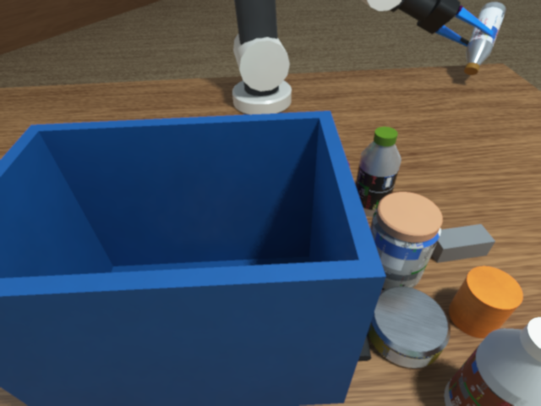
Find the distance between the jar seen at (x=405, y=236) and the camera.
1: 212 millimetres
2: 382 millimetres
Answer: 2: 382 millimetres
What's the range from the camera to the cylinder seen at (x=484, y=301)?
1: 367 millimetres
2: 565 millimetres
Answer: 1: 367 millimetres
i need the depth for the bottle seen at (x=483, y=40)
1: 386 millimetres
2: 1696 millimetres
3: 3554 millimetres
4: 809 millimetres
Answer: 4: 809 millimetres
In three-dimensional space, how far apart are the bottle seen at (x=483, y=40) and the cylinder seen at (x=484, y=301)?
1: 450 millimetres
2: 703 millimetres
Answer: 2: 703 millimetres
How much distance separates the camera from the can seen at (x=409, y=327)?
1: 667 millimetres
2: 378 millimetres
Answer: 2: 378 millimetres
